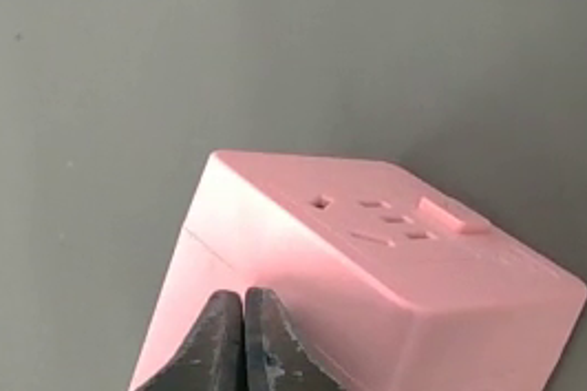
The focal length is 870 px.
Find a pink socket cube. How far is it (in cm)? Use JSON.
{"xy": [431, 314], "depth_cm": 13.6}
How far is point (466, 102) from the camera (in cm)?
19.3
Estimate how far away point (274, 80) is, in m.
0.24
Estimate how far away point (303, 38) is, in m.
0.23
